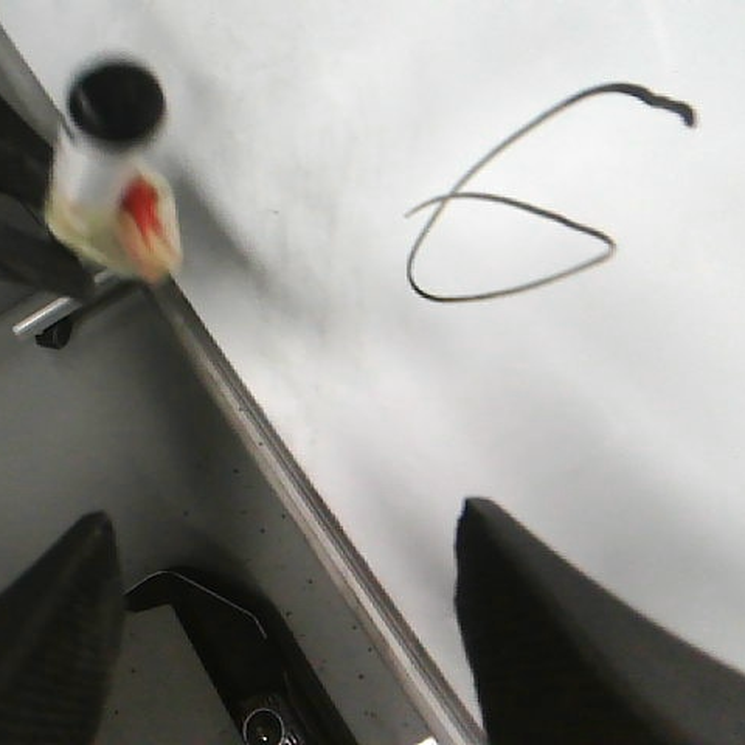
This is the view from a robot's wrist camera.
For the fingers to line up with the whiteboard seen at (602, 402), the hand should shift 8.7 cm to the right.
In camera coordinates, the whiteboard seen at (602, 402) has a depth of 21.0 cm.
